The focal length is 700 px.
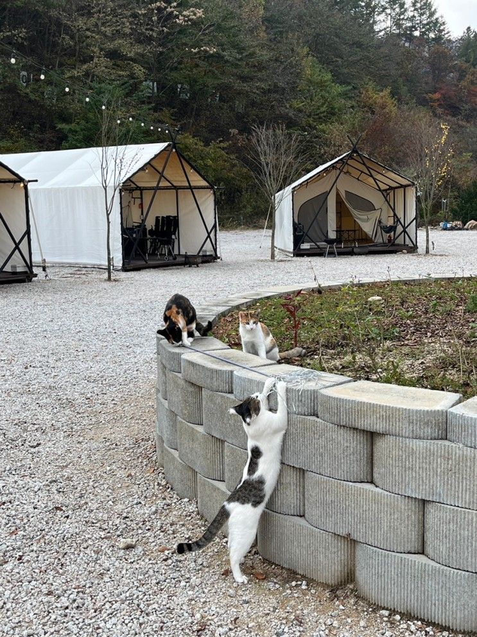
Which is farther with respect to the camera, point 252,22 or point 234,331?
point 252,22

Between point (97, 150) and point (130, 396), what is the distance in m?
12.9

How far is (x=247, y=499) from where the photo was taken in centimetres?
286

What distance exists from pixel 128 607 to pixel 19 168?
61.3 feet

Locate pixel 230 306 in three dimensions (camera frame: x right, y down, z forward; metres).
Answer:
(-0.06, -0.09, 5.45)

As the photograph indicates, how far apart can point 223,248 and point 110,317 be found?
13492mm

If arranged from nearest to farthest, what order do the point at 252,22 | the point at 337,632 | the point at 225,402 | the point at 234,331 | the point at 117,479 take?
the point at 337,632
the point at 225,402
the point at 117,479
the point at 234,331
the point at 252,22

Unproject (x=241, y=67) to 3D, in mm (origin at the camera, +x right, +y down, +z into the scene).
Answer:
(130, -12692, 35438)

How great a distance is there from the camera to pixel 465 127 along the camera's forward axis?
44.1 m

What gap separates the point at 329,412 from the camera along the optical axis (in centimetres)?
268

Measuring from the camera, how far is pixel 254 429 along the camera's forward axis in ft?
9.29

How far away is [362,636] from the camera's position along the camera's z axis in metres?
2.47

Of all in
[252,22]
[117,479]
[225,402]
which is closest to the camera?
[225,402]

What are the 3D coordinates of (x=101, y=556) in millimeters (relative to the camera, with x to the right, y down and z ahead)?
(-618, 1074, 3170)

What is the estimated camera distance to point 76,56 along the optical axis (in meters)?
31.3

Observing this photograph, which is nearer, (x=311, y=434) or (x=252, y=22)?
(x=311, y=434)

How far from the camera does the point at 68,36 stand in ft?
103

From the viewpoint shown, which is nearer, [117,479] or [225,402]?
[225,402]

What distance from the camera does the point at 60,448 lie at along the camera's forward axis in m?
4.53

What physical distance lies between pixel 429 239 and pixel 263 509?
22.3 meters

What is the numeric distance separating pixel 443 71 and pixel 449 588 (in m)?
56.0

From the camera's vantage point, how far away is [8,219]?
47.7ft

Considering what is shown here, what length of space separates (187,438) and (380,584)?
50.7 inches
